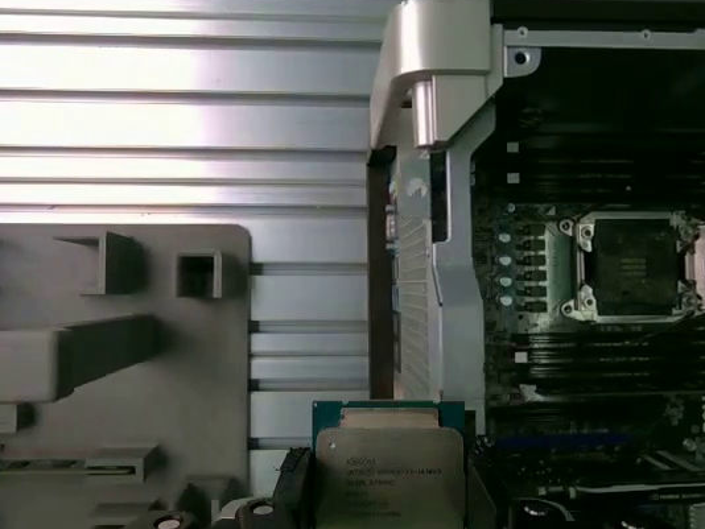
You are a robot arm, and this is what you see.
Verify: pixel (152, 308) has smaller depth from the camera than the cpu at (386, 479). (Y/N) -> N.
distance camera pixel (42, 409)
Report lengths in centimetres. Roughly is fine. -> 35cm.
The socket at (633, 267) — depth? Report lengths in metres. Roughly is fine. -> 0.35m.
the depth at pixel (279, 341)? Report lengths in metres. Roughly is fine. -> 0.36m.
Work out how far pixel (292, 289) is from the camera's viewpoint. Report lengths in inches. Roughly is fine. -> 14in.
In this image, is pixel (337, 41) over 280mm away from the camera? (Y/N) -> Y.
